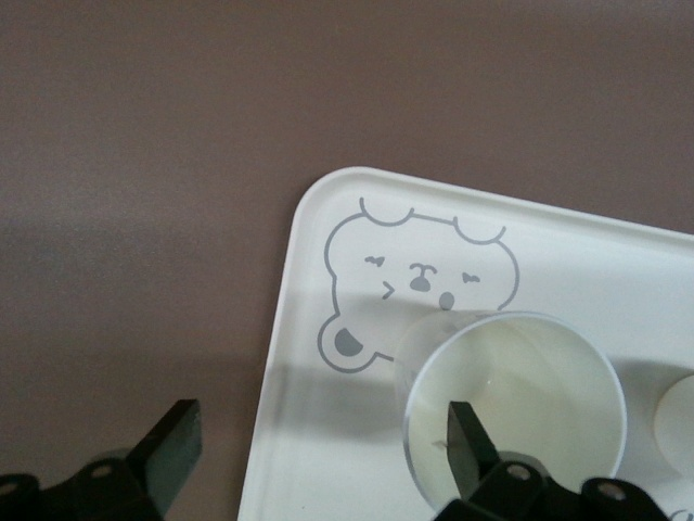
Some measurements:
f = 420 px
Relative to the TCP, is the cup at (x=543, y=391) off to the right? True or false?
true
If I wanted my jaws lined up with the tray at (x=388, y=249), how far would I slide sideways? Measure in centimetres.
right 3.0cm
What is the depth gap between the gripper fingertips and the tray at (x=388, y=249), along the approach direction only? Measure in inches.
2.3in
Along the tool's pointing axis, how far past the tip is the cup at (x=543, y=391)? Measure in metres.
0.032m
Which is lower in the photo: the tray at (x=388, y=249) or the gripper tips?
the gripper tips
